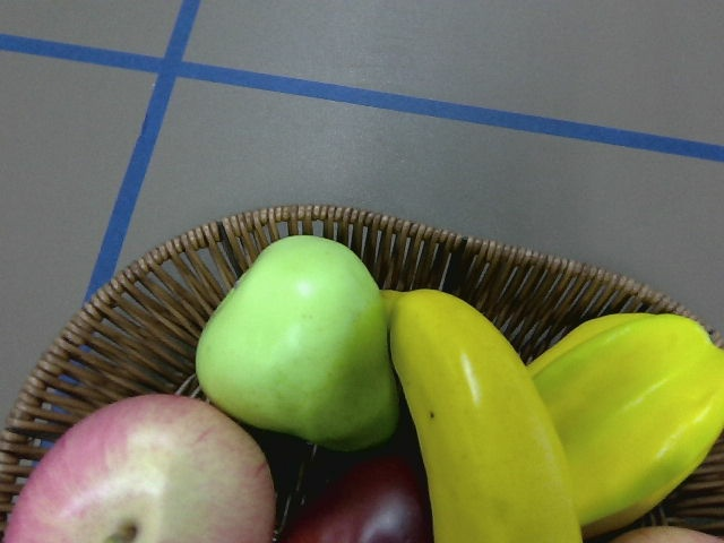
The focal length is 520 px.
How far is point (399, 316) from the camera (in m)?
0.181
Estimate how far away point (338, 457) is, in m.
0.224
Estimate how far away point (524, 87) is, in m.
0.291
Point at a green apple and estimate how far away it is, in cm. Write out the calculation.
Location: (292, 355)
Endpoints: (283, 432), (339, 243)
Size in pixels = sqrt((339 - 283)^2 + (432 - 243)^2) = 197 px
True size ≈ 7.0 cm
Distance from the camera = focal length * true size / size in pixels = 520 * 7.0 / 197 = 18.5 cm
